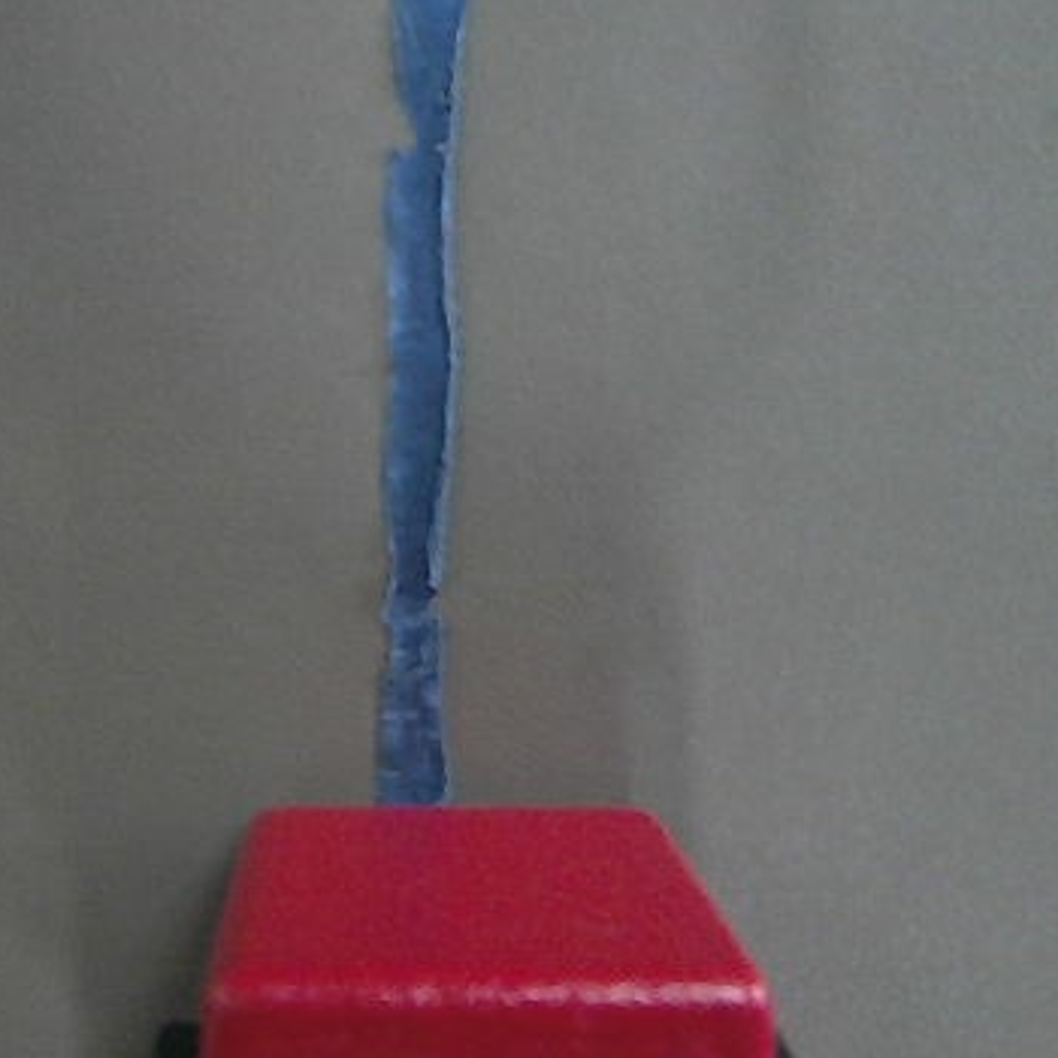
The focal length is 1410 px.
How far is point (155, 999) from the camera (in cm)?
17.5
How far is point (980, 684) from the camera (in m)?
0.18
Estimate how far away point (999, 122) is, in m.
0.18
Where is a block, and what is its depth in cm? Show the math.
Position in the image: (391, 929)
Opposite edges: (222, 932), (730, 932)
Size in the image = 730 − 222 = 508 px
Real size ≈ 4.9 cm
Depth = focal length × real size ÷ size in the image = 1410 × 4.9 ÷ 508 = 13.6 cm
